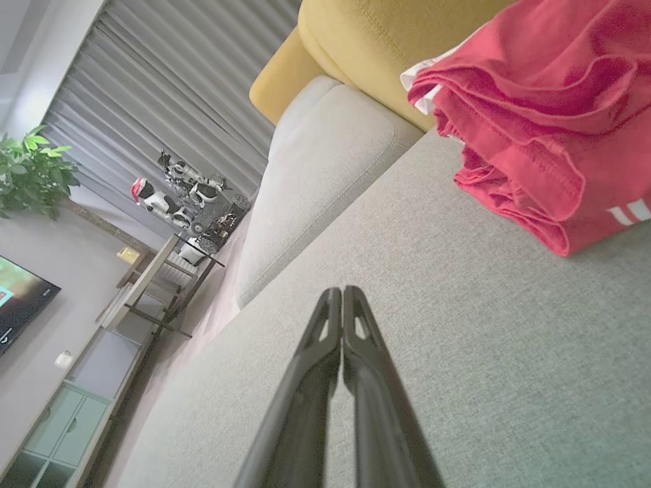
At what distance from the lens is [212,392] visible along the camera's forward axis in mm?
426

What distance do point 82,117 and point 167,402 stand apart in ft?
13.36

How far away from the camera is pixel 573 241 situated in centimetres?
16.6

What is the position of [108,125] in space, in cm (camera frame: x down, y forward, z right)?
(-123.8, 362.6, -226.5)

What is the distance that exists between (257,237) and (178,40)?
3.38m

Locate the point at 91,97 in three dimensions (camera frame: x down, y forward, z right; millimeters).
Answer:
(-1469, 3504, -2357)

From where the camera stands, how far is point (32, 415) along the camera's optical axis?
2001 mm

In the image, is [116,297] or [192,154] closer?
[116,297]

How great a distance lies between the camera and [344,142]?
30.29 inches

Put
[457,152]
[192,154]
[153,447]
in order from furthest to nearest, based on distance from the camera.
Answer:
[192,154] > [153,447] > [457,152]

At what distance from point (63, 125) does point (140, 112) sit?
83.5 centimetres

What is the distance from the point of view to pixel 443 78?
18.8 cm

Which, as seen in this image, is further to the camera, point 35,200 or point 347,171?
point 35,200

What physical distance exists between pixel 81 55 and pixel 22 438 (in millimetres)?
3335

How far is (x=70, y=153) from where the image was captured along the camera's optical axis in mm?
3730

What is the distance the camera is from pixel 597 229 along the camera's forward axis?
0.16 metres

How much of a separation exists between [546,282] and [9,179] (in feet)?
13.11

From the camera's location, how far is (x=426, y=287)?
0.24 metres

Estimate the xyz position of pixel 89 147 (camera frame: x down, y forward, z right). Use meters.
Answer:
(-1.033, 3.712, -2.525)

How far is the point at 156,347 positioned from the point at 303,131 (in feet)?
8.33

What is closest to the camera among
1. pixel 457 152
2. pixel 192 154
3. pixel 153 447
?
pixel 457 152

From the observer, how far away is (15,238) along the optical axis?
2.81 metres

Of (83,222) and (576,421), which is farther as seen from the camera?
(83,222)
